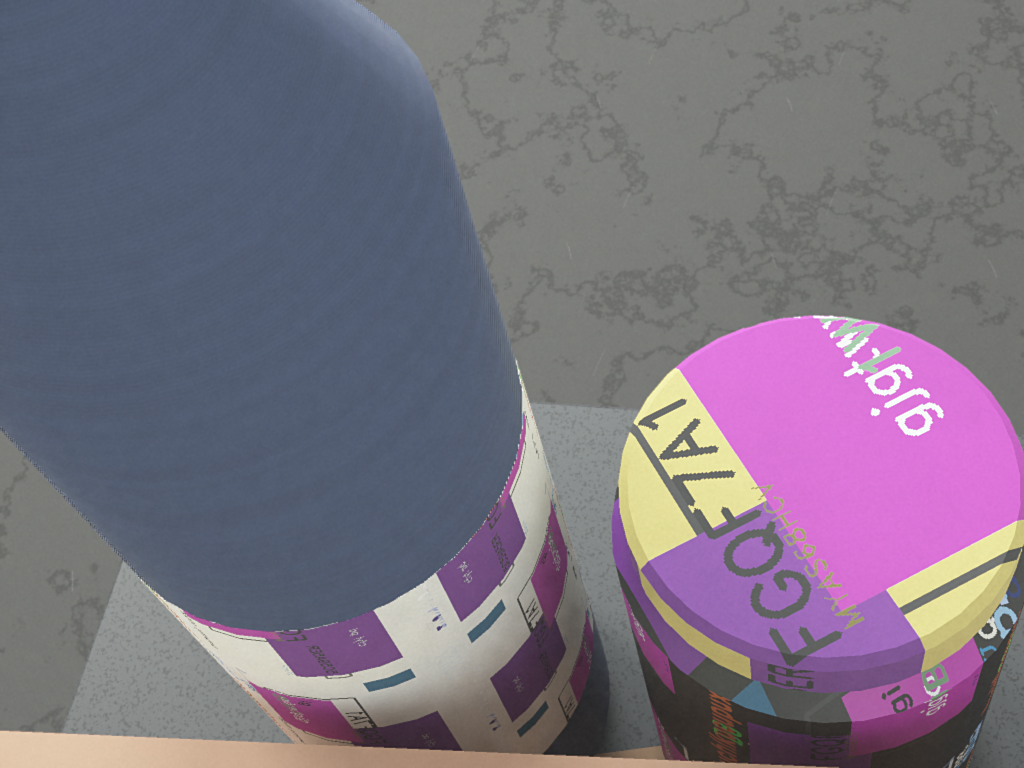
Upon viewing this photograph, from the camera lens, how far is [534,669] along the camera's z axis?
320 mm

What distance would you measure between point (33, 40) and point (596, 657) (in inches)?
9.83

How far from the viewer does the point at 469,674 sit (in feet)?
0.970

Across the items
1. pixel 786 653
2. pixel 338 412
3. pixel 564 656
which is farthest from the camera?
pixel 564 656

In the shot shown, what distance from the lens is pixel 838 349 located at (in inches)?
11.29

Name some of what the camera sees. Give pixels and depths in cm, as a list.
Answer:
- jar [821,548]: 26.4 cm

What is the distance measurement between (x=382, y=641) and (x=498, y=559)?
0.091ft

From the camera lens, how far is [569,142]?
1386mm

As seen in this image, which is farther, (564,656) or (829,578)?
(564,656)

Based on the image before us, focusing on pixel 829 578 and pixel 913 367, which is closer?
pixel 829 578

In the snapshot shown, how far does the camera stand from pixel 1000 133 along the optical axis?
130.0 centimetres

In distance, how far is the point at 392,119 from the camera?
7.92 inches

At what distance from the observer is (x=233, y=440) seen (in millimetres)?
201

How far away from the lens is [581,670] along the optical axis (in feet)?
1.163

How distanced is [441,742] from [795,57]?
3.914 ft

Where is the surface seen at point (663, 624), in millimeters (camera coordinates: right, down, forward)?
(30, 48, 279)

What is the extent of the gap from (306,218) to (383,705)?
13.7cm

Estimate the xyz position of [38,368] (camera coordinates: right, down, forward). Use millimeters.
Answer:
(-65, -2, 191)
